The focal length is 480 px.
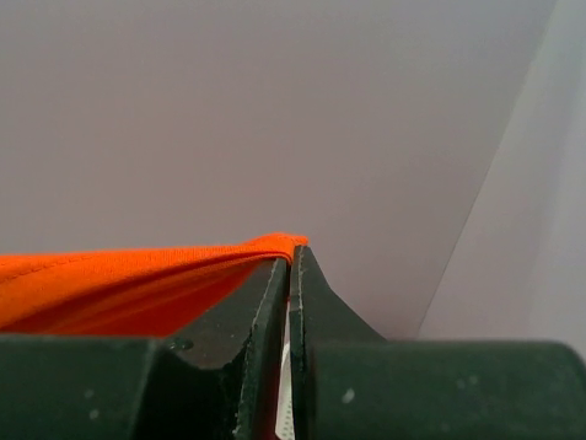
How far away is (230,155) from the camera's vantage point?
0.775 meters

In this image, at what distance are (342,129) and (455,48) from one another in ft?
0.665

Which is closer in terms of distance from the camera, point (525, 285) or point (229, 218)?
point (525, 285)

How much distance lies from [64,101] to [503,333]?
0.720m

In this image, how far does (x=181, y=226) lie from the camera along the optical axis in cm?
83.4

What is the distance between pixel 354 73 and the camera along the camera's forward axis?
0.707m

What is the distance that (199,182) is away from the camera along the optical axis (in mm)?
798

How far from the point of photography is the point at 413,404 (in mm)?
31

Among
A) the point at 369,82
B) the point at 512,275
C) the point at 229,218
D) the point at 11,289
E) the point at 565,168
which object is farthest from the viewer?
the point at 229,218

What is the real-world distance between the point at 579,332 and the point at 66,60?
0.763 metres

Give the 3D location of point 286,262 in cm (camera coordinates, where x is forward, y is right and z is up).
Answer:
(12.8, -0.2, -1.1)

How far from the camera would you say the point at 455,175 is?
758 mm

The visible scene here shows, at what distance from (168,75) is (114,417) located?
75.8cm

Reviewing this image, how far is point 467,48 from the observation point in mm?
680

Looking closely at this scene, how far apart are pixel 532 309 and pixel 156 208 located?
59.1cm

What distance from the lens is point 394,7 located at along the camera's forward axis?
666 mm

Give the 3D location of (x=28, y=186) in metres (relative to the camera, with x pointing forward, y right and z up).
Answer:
(0.823, -0.446, 0.058)

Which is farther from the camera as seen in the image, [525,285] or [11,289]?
[525,285]

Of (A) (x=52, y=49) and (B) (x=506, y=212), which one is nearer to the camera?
(B) (x=506, y=212)

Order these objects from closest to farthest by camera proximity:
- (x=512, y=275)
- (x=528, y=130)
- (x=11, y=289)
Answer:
1. (x=11, y=289)
2. (x=512, y=275)
3. (x=528, y=130)

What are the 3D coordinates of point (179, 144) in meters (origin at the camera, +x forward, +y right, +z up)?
(0.774, -0.180, 0.122)

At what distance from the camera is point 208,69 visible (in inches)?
28.45

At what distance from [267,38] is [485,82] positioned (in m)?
0.331
